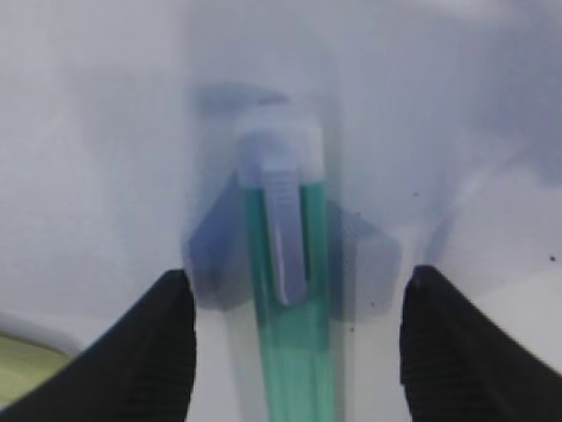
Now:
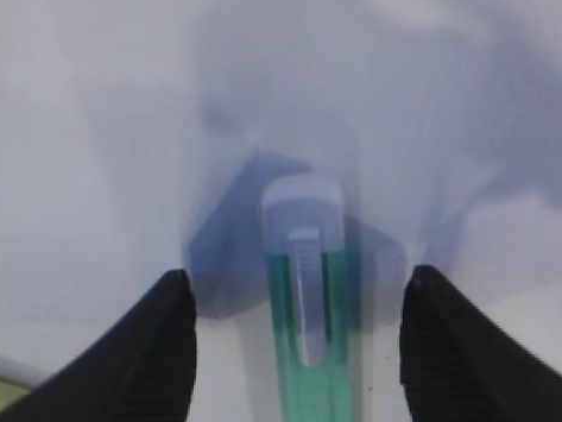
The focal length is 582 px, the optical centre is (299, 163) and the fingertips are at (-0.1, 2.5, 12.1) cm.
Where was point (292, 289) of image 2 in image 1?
[269, 228]
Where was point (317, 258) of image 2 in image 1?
[295, 191]
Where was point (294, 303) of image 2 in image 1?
[271, 245]
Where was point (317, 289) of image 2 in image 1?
[295, 225]
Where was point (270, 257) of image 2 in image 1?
[245, 193]
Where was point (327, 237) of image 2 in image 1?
[305, 168]
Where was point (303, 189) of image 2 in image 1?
[279, 118]
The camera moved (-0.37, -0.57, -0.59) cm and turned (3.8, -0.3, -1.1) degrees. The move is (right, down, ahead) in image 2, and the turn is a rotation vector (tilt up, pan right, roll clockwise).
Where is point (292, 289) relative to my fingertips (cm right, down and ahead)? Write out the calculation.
Match in image 1: (269, 228)
Lens distortion: small
With the camera's turn undone = (269, 228) rotated by (-3.8, 0.3, 1.1) degrees = (270, 267)
Disparity in x = 270 - 292 = -22 px
Pixels from centre = 270 - 299 = -29 px
Depth = (focal length × move right - pixels from centre × move ahead) / disparity = (582 × (-0.37) - (-29) × (-0.59)) / (-22) = (-215.34 - 17.11) / (-22) = -232.45 / (-22) = 10.6 cm
Right of the camera = (x - centre x) × depth / focal length = (292 - 299) × 10.6 / 582 = -0.1 cm
Down from the camera = (y - centre y) × depth / focal length = (289 - 163) × 10.6 / 582 = 2.3 cm
From the fingertips = (right, down, depth) - fingertips = (-0.1, 2.3, 10.6) - (-0.1, 2.5, 12.1) = (0.0, -0.2, -1.5) cm
Would closing now pinch that exact spot? yes
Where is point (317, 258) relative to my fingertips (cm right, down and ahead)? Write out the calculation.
Match in image 1: (295, 191)
Lens distortion: small
With the camera's turn undone = (295, 191) rotated by (-3.8, 0.3, 1.1) degrees = (297, 230)
Disparity in y = 230 - 258 = -28 px
Pixels from centre = 230 - 163 = 67 px
Depth = (focal length × move down - pixels from centre × move ahead) / disparity = (582 × (-0.57) - 67 × (-0.59)) / (-28) = (-331.74 - (-39.53)) / (-28) = -292.21 / (-28) = 10.4 cm
Right of the camera = (x - centre x) × depth / focal length = (317 - 299) × 10.4 / 582 = 0.3 cm
Down from the camera = (y - centre y) × depth / focal length = (258 - 163) × 10.4 / 582 = 1.7 cm
From the fingertips = (right, down, depth) - fingertips = (0.3, 1.7, 10.4) - (-0.1, 2.5, 12.1) = (0.4, -0.8, -1.7) cm
Would closing now pinch that exact spot? maybe
